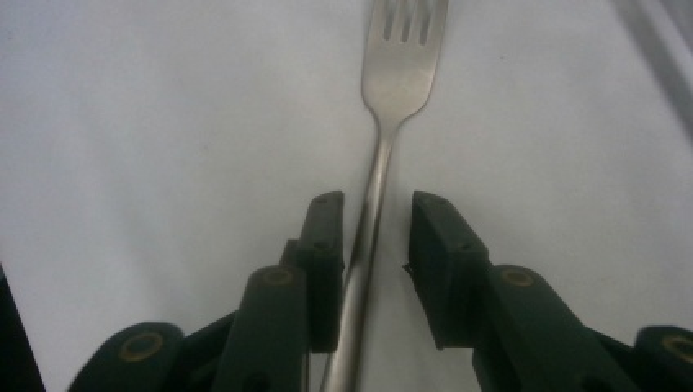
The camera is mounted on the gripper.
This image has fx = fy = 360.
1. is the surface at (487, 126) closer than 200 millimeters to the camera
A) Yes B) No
A)
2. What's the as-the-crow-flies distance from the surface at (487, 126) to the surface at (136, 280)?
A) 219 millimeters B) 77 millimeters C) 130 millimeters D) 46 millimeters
C)
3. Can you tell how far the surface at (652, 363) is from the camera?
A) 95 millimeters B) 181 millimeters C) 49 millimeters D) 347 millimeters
C)
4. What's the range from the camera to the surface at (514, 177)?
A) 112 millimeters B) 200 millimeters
A)
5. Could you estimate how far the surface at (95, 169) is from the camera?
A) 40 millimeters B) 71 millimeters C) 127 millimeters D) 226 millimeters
C)
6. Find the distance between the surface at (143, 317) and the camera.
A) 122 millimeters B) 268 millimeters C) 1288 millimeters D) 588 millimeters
A)
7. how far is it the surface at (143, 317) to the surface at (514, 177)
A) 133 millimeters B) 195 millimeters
A)
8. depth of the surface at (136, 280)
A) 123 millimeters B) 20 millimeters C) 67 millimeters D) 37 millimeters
A)
